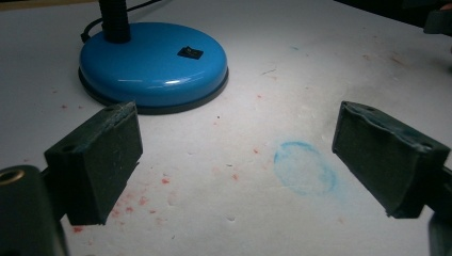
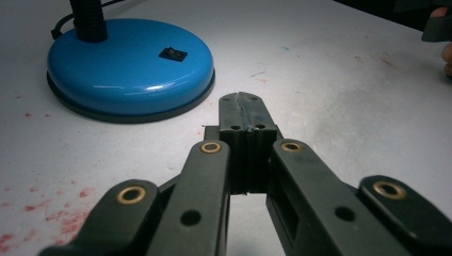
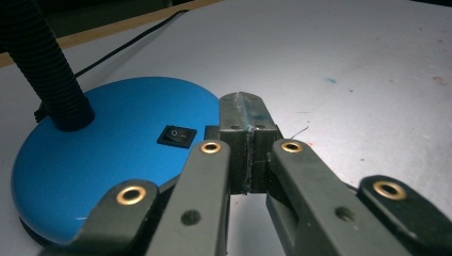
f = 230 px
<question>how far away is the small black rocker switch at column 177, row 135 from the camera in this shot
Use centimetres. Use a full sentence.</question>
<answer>In camera coordinates, the small black rocker switch at column 177, row 135 has a depth of 14.3 cm.</answer>
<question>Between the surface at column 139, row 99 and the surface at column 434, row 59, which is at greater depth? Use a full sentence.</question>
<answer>Between the surface at column 434, row 59 and the surface at column 139, row 99, the one that lies farther from the camera is the surface at column 434, row 59.</answer>
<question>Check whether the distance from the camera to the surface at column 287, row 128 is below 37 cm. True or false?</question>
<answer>True</answer>
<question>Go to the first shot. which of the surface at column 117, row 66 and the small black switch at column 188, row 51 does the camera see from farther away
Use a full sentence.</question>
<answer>Between the surface at column 117, row 66 and the small black switch at column 188, row 51, the more distant from the lens is the small black switch at column 188, row 51.</answer>
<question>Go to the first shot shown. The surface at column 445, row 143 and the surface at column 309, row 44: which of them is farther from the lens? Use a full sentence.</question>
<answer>Checking the surface at column 445, row 143 against the surface at column 309, row 44, the farther from the camera turns out to be the surface at column 309, row 44.</answer>
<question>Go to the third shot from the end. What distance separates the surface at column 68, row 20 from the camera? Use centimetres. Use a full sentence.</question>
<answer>Relative to the camera, the surface at column 68, row 20 sits at a depth of 29.8 cm.</answer>
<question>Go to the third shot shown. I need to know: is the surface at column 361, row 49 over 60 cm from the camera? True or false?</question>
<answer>False</answer>
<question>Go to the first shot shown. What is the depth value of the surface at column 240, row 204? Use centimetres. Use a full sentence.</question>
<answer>As far as I can tell, the surface at column 240, row 204 is 14.2 cm from the camera.</answer>
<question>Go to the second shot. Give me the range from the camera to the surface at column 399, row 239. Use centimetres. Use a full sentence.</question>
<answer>Along the camera's viewing axis, the surface at column 399, row 239 is 4.8 cm out.</answer>
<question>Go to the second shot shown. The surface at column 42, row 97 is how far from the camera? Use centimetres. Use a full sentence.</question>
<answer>The distance between the lens and the surface at column 42, row 97 is 17.8 cm.</answer>
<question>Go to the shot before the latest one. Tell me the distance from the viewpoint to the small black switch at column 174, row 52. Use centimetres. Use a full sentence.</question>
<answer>The small black switch at column 174, row 52 sits 20.3 cm from the camera.</answer>
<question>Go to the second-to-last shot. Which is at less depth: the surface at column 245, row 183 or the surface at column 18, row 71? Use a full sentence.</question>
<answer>Between the surface at column 245, row 183 and the surface at column 18, row 71, the one closer to the camera is the surface at column 245, row 183.</answer>
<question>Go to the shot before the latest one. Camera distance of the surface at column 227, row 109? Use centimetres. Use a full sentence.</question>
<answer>The depth of the surface at column 227, row 109 is 10.1 cm.</answer>
